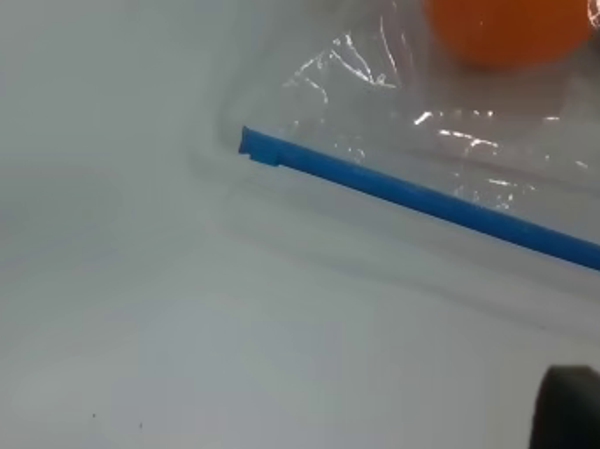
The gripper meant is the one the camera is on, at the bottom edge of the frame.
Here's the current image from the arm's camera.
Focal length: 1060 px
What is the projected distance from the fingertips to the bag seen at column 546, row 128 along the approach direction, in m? approx. 0.287 metres
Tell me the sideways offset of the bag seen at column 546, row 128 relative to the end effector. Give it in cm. right 13.1 centimetres
